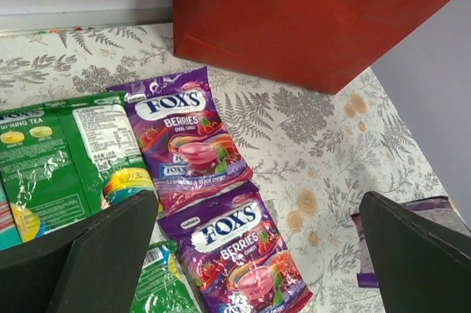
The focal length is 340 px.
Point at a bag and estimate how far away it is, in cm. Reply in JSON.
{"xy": [303, 13], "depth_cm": 42.9}
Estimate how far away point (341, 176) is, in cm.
58.2
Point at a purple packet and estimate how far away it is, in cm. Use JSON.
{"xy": [235, 255], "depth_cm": 39.5}
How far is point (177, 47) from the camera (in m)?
0.474
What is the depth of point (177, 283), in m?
0.334
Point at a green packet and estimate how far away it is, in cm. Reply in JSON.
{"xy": [68, 156], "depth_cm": 33.6}
